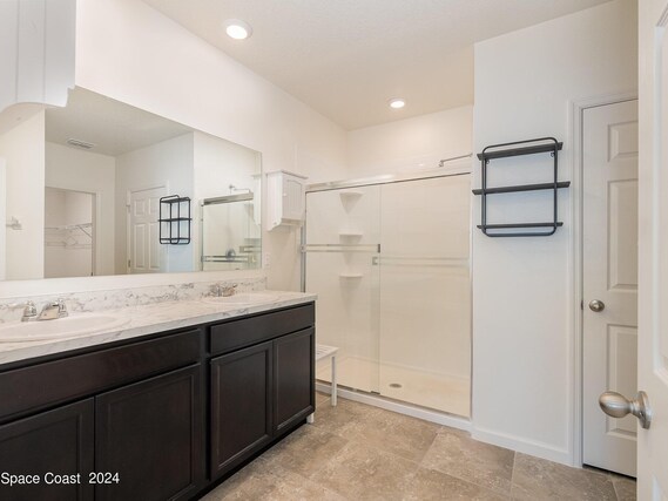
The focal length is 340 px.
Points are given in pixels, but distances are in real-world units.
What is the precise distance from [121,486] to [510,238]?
90.8 inches

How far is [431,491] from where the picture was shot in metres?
1.73

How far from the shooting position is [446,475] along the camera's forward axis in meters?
1.85

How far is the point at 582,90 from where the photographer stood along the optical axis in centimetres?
195

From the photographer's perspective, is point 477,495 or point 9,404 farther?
point 477,495

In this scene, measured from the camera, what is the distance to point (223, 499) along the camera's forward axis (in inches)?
64.1

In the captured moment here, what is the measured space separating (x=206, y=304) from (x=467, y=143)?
2740mm

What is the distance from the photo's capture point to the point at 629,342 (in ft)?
6.07

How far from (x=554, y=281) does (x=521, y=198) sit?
53 cm

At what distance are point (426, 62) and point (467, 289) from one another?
1.85 m

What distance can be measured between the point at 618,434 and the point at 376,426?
4.51ft

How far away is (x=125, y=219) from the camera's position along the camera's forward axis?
190 centimetres

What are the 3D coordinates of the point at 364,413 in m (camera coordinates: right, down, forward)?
(0.23, 1.24, 2.57)

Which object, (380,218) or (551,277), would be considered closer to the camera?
(551,277)

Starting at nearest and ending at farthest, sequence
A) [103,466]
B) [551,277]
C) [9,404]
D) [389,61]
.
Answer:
[9,404]
[103,466]
[551,277]
[389,61]

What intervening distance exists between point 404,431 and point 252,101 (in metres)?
2.67

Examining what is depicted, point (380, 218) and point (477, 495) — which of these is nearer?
point (477, 495)

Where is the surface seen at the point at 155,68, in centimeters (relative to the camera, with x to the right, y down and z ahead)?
(-105, -107, 196)

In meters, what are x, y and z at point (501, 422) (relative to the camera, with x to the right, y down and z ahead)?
(1.06, 1.09, 2.16)

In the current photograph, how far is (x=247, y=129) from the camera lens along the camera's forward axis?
2587 mm

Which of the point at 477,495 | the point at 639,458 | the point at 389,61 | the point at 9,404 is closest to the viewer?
the point at 639,458

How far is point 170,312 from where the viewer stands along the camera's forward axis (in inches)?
63.7

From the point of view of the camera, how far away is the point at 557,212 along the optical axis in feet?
6.48
